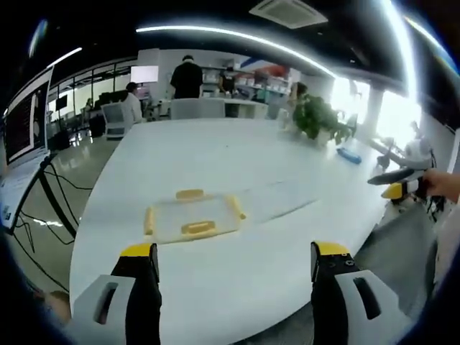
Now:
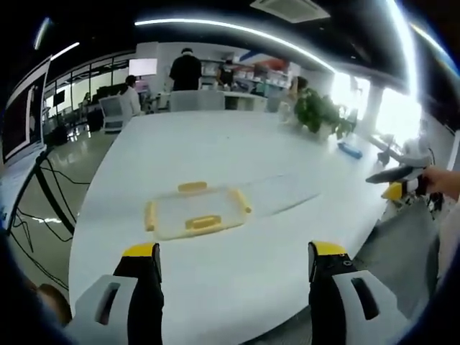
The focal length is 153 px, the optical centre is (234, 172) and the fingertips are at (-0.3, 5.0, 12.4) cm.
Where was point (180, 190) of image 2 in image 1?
[177, 197]
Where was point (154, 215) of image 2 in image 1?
[153, 220]
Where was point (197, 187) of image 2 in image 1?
[194, 195]
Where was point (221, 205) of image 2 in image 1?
[217, 211]
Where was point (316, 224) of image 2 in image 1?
[314, 228]
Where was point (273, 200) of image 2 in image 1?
[269, 206]
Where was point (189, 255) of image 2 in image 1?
[185, 258]
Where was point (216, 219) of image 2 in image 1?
[210, 225]
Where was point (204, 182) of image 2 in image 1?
[201, 190]
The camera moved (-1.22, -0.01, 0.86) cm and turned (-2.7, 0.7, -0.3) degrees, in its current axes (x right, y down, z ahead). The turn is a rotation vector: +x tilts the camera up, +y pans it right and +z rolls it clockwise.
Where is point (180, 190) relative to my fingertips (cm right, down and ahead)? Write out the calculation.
Same point in image 1: (177, 197)
Lens distortion: small
Corrected for the turn = (177, 197) rotated by (2.7, -0.7, 0.3) degrees = (175, 189)
Disparity in x = 175 - 180 = -5 px, too small to triangulate
Depth ~ 30.2 cm
Right of the camera ~ -11.3 cm
Down from the camera ~ 3.8 cm
From the fingertips = (right, down, depth) - fingertips = (-11.3, 3.8, 30.2) - (-0.3, 5.0, 12.4) = (-11.0, -1.2, 17.8) cm
Between the fingers? no
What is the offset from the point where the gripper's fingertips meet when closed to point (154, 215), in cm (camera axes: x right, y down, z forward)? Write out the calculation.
Same point in image 1: (153, 220)
Lens distortion: too large to triangulate
Depth ~ 25.9 cm
Right of the camera ~ -15.5 cm
Down from the camera ~ 8.3 cm
From the fingertips = (right, down, depth) - fingertips = (-15.5, 8.3, 25.9) - (-0.3, 5.0, 12.4) = (-15.2, 3.3, 13.5) cm
Between the fingers? no
